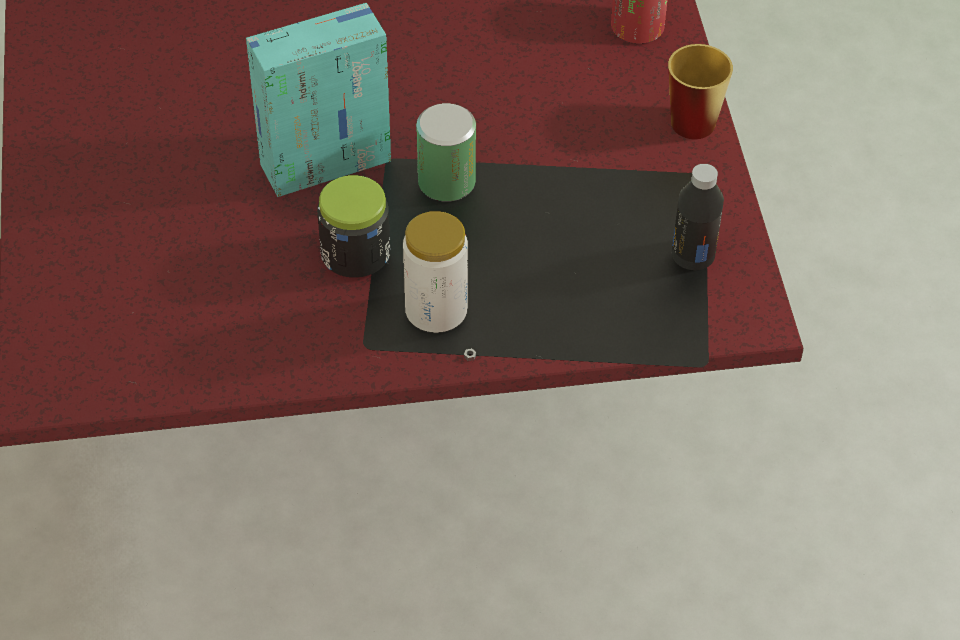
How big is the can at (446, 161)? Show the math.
Actual size ≈ 12.5 cm
Edges: (446, 104), (446, 201)
Apparent size = 201 - 104 = 97 px
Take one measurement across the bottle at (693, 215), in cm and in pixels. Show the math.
Actual size ≈ 5.3 cm
Edges: (677, 213), (720, 220)
Apparent size = √((720 - 677)² + (220 - 213)²) = 44 px
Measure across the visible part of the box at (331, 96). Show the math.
Actual size ≈ 17.1 cm
Edges: (255, 119), (387, 80)
Apparent size = √((387 - 255)² + (119 - 80)²) = 138 px
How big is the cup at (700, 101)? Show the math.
Actual size ≈ 12.2 cm
Edges: (700, 44), (700, 138)
Apparent size = 138 - 44 = 94 px
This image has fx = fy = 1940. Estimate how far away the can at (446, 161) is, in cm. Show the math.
Distance = focal length · actual size / apparent size = 1940 · 12.5 / 97 = 250.0 cm
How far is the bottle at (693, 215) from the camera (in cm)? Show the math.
Distance = focal length · actual size / apparent size = 1940 · 5.3 / 44 = 233.7 cm
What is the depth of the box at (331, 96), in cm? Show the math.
Distance = focal length · actual size / apparent size = 1940 · 17.1 / 138 = 240.4 cm
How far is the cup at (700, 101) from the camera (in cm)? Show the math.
Distance = focal length · actual size / apparent size = 1940 · 12.2 / 94 = 251.8 cm
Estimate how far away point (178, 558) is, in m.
3.10
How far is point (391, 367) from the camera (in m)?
2.31
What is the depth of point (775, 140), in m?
3.70
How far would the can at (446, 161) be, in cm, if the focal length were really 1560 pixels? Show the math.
Distance = focal length · actual size / apparent size = 1560 · 12.5 / 97 = 201.0 cm
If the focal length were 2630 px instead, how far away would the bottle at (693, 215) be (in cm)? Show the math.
Distance = focal length · actual size / apparent size = 2630 · 5.3 / 44 = 316.8 cm
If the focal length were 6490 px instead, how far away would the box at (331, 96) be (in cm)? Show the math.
Distance = focal length · actual size / apparent size = 6490 · 17.1 / 138 = 804.2 cm
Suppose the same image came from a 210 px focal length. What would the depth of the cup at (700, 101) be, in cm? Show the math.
Distance = focal length · actual size / apparent size = 210 · 12.2 / 94 = 27.3 cm
